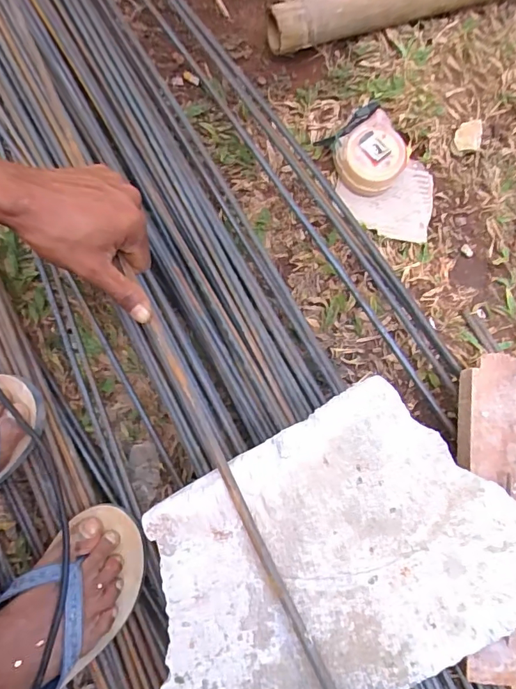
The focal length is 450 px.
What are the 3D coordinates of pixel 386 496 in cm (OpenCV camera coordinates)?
(9.4, 11.1, 32.9)

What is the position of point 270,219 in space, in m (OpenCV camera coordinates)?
(0.016, -0.153, 0.559)

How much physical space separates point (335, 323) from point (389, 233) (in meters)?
0.131

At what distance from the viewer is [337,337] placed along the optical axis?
52.4cm

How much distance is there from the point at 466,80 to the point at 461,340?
0.352m

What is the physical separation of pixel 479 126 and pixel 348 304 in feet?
0.974

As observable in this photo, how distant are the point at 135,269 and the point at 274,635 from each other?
1.022ft

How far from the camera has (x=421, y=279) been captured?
0.529 meters

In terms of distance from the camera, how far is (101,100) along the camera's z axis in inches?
20.88

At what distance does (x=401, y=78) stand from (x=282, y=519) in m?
0.552

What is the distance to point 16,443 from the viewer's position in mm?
481

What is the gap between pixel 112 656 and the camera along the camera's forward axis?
1.523 feet

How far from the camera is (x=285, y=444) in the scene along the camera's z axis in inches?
13.85

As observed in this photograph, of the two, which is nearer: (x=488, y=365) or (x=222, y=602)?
(x=222, y=602)

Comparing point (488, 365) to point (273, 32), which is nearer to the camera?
point (488, 365)

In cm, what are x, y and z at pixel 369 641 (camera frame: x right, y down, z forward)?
(7.9, 21.1, 31.7)

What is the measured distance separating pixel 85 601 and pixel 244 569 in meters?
0.202

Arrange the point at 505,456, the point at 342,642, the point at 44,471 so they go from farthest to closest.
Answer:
the point at 44,471
the point at 505,456
the point at 342,642

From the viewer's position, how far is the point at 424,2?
583 mm

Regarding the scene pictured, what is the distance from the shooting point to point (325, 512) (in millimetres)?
334

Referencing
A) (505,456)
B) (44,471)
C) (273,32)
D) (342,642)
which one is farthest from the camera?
(273,32)

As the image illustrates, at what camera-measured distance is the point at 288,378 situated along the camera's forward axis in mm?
476

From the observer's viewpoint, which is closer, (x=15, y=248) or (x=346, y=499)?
(x=346, y=499)
